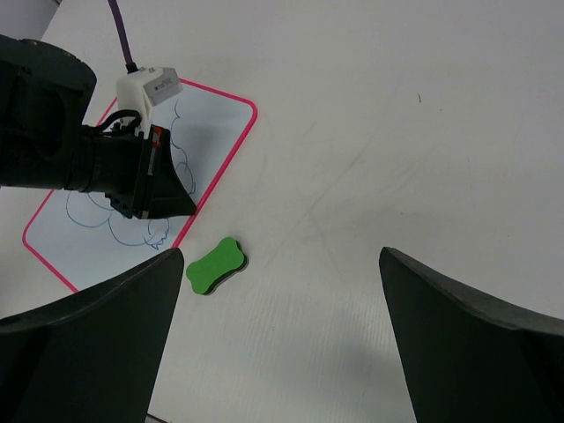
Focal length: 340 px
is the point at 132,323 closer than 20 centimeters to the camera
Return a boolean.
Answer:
true
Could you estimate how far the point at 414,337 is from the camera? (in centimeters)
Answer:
About 11.3 centimeters.
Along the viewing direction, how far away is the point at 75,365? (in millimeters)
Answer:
Depth: 75 millimeters.
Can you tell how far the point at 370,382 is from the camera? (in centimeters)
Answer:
I'd say 31.4 centimeters.
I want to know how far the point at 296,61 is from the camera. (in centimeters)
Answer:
The point at 296,61 sits about 47.4 centimeters away.
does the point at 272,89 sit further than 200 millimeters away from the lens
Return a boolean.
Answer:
true
